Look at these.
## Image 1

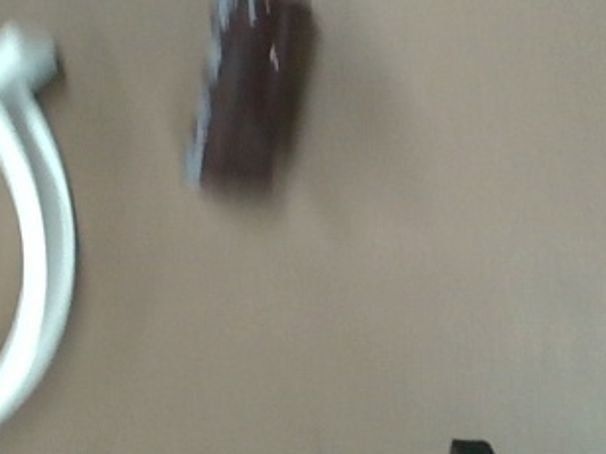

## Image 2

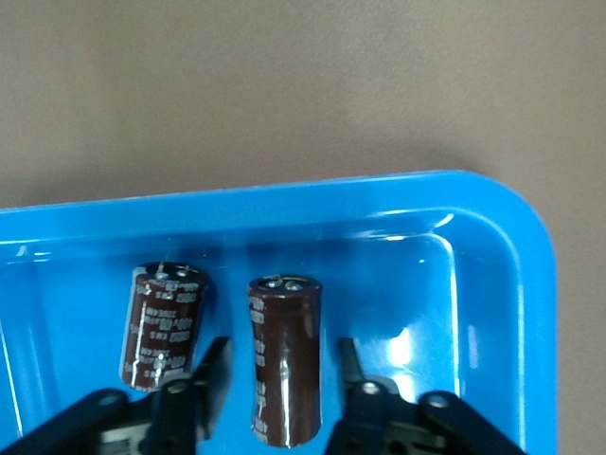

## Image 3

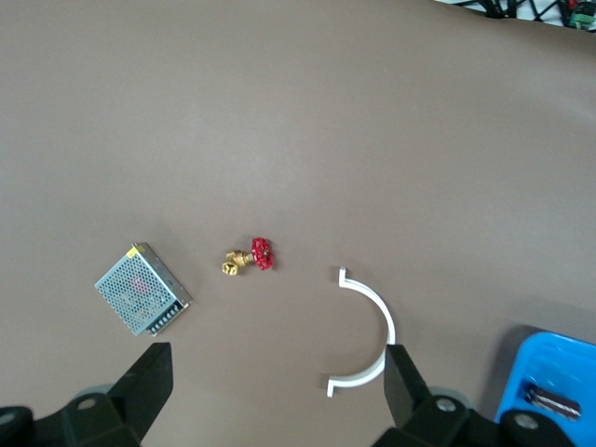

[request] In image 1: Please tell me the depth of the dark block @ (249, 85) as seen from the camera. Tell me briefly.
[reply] Around 22.0 cm.
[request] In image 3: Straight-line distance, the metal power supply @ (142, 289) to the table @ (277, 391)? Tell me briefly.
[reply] Straight line: 27.5 cm.
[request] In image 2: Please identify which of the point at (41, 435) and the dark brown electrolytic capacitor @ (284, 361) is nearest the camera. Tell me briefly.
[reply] The point at (41, 435).
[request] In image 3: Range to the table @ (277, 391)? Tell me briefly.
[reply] Looks like 58.8 cm.
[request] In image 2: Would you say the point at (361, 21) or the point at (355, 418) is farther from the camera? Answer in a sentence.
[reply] That's the point at (361, 21).
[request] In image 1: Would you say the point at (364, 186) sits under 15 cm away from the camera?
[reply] no
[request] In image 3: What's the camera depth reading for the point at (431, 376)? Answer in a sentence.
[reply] The depth is 55.2 cm.
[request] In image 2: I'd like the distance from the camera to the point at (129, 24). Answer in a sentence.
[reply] The point at (129, 24) sits about 15.5 cm away.
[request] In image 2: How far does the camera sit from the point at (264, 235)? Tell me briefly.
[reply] 15.5 cm from the camera.
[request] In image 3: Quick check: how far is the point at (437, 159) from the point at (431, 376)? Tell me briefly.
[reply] About 33.1 cm, straight-line.
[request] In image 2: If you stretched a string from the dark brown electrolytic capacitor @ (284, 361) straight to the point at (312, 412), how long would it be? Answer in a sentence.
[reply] I'd say 2.5 cm.
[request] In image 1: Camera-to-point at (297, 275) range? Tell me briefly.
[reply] 25.5 cm or so.
